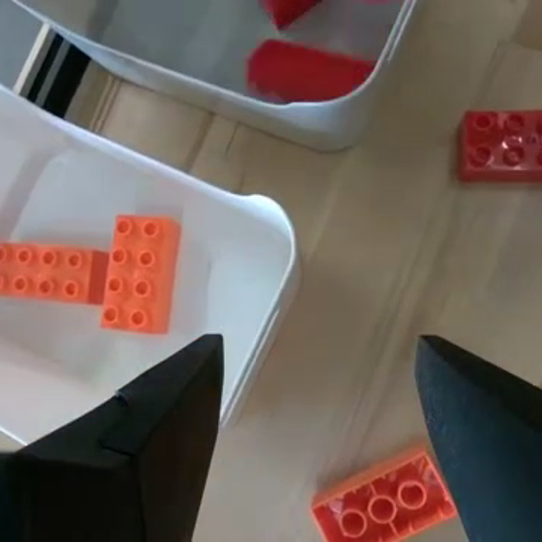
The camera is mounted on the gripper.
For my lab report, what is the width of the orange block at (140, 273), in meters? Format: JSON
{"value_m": 0.036}
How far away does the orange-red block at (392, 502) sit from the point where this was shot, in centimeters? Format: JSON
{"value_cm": 23.1}
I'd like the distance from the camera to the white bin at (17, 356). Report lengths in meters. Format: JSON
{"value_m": 0.288}
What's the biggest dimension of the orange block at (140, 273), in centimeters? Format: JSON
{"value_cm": 6.0}
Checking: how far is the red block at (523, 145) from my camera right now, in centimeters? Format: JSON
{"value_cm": 23.7}
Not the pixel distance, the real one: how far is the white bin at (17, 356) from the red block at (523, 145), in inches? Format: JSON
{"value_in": 11.9}
